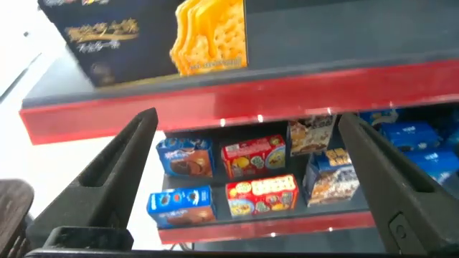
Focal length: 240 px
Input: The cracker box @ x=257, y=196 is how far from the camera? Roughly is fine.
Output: Roughly 47 centimetres.
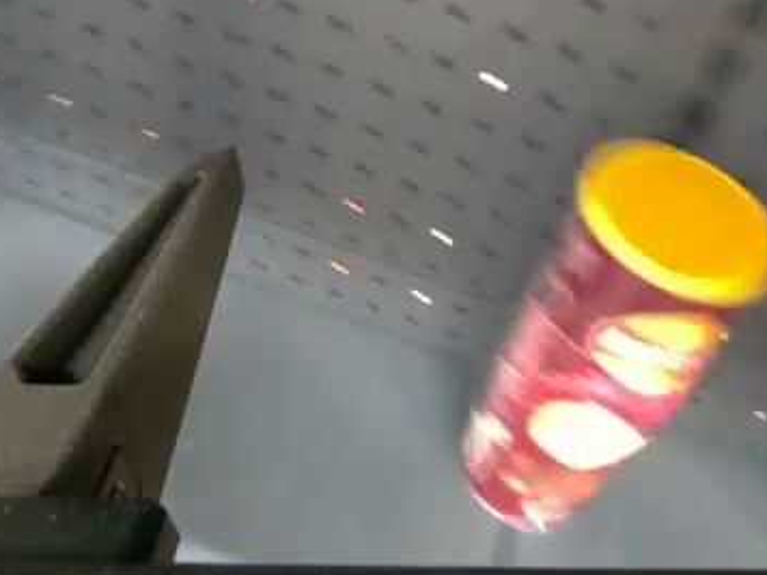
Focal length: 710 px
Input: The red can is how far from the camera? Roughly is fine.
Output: Roughly 25 centimetres.
